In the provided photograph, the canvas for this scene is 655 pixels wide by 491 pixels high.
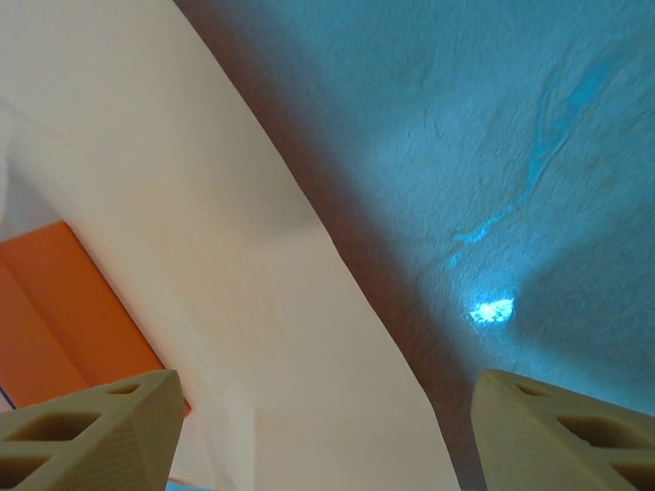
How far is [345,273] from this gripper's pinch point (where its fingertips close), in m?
0.039

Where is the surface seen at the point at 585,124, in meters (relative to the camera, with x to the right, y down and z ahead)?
(0.047, -0.022, 0.073)

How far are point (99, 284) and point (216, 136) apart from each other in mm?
164

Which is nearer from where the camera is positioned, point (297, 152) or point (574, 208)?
point (574, 208)

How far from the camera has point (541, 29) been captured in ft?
0.231

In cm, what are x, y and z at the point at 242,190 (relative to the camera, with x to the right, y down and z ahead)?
(-2.8, -1.8, 13.7)

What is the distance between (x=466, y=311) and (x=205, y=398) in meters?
0.186

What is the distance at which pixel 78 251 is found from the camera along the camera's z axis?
0.245 meters

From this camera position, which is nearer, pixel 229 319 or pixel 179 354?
pixel 229 319

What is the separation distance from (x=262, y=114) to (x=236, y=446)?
0.205m

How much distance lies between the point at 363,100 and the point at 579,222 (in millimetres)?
54

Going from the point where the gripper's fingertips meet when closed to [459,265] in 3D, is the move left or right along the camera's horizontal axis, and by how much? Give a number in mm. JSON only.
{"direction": "right", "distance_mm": 33}

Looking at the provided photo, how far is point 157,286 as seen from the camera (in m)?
0.210

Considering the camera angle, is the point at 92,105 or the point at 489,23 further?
the point at 92,105

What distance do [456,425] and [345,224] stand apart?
72 mm

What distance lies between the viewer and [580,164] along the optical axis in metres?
0.076

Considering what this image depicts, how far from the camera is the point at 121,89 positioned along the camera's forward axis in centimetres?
15.3

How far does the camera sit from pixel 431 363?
120 mm

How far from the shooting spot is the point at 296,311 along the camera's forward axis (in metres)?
0.148

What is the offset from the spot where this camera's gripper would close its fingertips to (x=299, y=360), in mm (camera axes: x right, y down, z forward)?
(-11, 13, 68)

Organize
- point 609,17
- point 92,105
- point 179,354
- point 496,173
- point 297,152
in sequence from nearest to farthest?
point 609,17 → point 496,173 → point 297,152 → point 92,105 → point 179,354

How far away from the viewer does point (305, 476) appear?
20.3 cm

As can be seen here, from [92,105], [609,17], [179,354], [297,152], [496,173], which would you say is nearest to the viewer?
[609,17]

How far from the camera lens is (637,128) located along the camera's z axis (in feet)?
0.225

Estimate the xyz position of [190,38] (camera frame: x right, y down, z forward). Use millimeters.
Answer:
(-40, -62, 120)

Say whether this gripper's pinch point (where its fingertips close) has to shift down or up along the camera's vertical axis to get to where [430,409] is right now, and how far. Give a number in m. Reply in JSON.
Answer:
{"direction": "down", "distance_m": 0.020}

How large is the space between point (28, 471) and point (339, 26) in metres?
0.102
